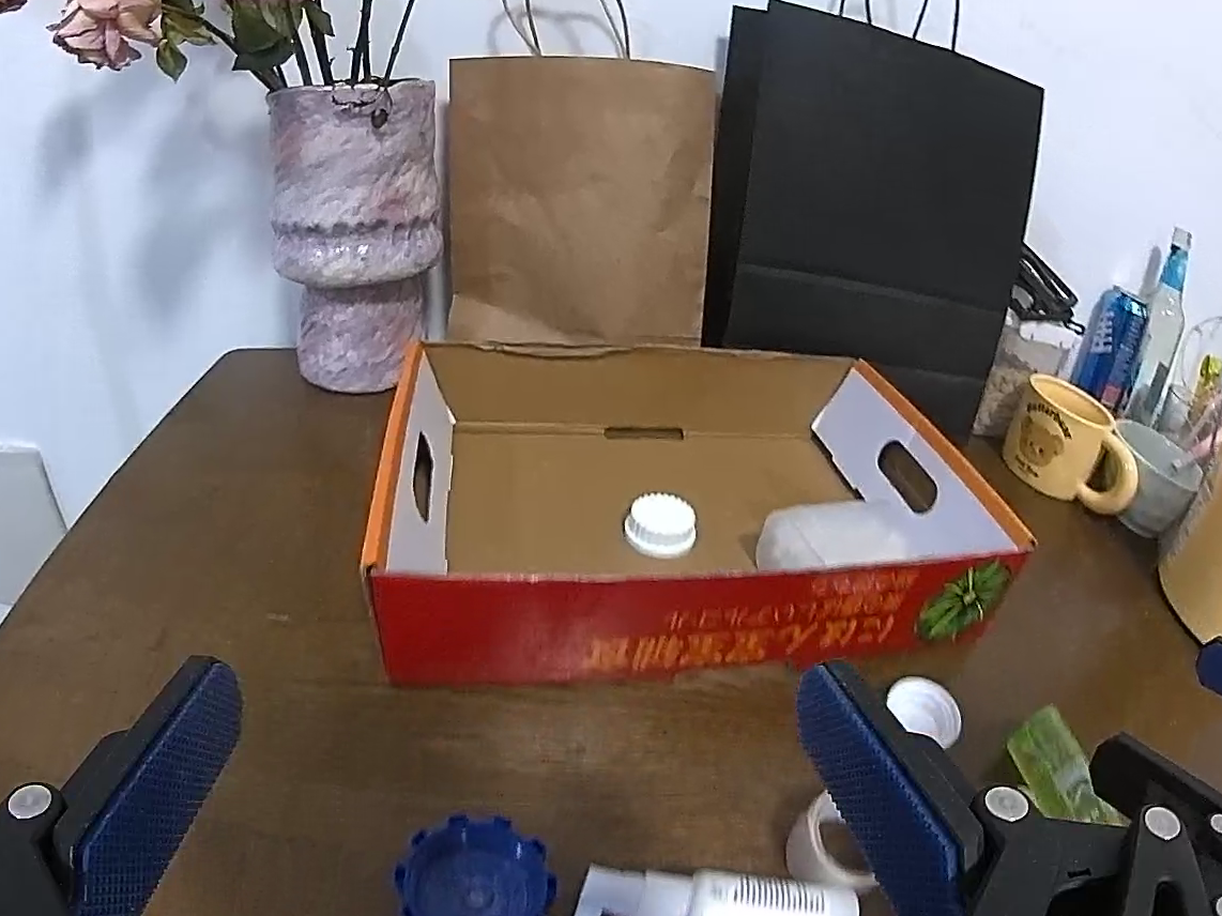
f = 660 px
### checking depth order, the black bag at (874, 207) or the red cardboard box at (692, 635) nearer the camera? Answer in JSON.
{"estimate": "red cardboard box"}

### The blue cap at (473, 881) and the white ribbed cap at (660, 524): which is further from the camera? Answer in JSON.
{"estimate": "white ribbed cap"}

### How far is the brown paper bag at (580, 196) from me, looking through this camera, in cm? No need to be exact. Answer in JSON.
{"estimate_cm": 46}

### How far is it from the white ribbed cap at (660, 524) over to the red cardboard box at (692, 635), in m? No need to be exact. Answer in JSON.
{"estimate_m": 0.10}

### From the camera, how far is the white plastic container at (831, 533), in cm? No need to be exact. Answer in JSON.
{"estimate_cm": 31}

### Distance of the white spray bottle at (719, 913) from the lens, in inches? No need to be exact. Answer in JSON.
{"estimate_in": 7}

